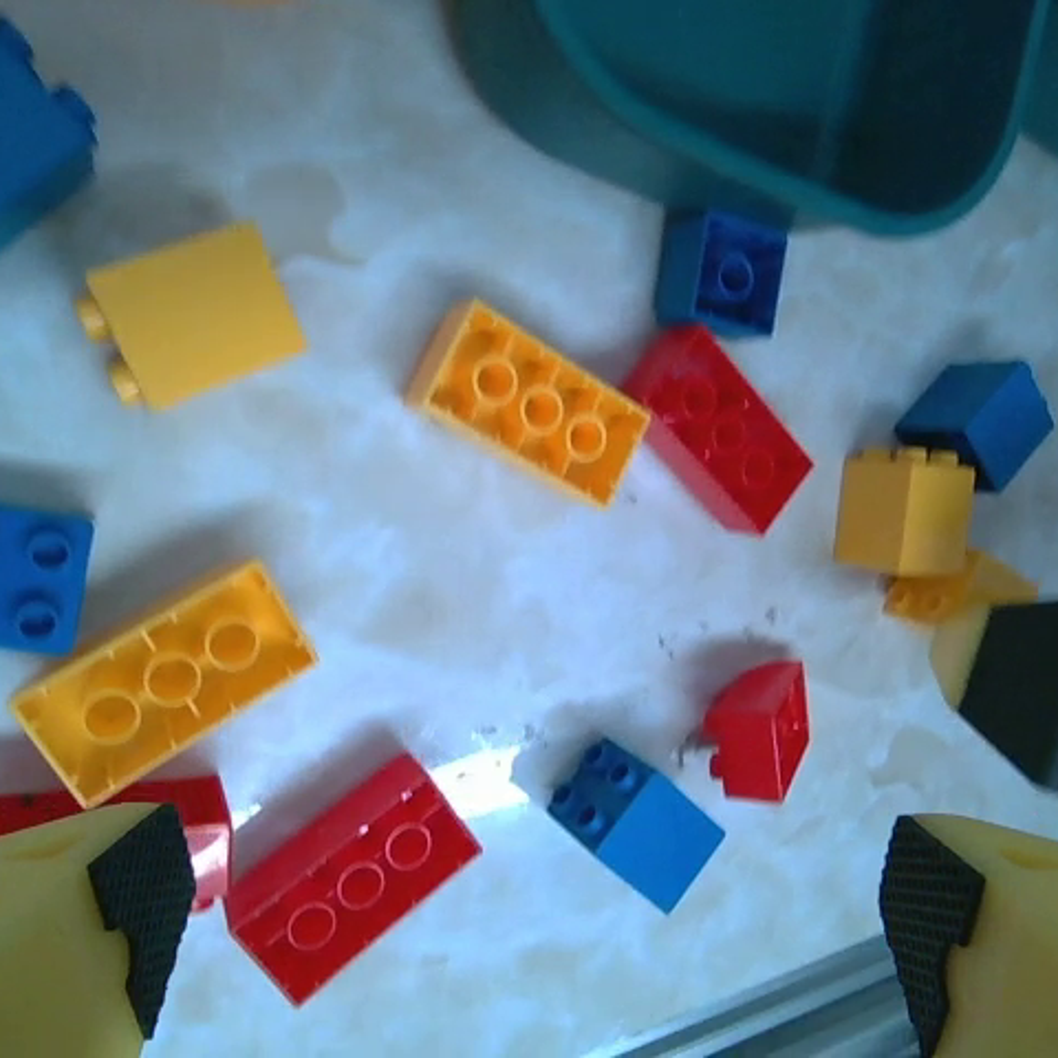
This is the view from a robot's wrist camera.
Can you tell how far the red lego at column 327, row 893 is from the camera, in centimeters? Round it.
Around 23 cm.

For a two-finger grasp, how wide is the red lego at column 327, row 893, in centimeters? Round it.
Around 4 cm.

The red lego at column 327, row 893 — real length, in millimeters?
Around 62 mm.

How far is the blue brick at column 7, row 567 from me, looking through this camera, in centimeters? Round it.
Around 19 cm.

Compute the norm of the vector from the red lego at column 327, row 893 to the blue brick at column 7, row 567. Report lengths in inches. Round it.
Around 5 in.

